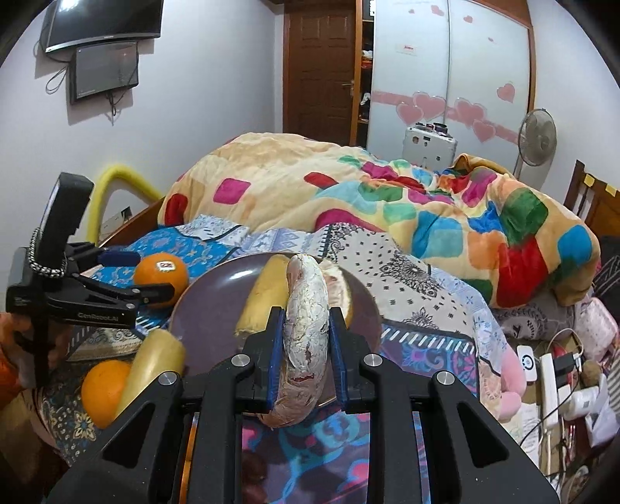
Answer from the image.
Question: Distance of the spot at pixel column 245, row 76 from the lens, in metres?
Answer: 1.71 m.

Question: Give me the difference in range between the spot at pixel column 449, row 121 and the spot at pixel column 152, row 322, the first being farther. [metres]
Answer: 1.19 m.

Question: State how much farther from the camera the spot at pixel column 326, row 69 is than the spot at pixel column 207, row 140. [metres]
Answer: 0.36 m.

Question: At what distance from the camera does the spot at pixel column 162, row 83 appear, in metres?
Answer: 0.99 m.

